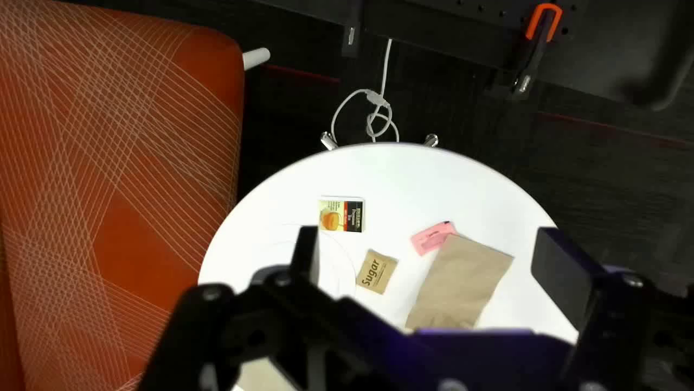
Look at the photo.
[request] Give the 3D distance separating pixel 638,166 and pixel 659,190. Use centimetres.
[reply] Approx. 11.7 centimetres.
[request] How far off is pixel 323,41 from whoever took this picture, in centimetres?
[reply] Approx. 120.1 centimetres.
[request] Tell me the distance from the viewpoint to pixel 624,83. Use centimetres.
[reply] Approx. 48.1 centimetres.
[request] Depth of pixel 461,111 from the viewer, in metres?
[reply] Approx. 1.236 metres.
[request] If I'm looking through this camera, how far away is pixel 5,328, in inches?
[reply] Approx. 37.6 inches.
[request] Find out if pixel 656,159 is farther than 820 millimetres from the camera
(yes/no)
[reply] Yes.
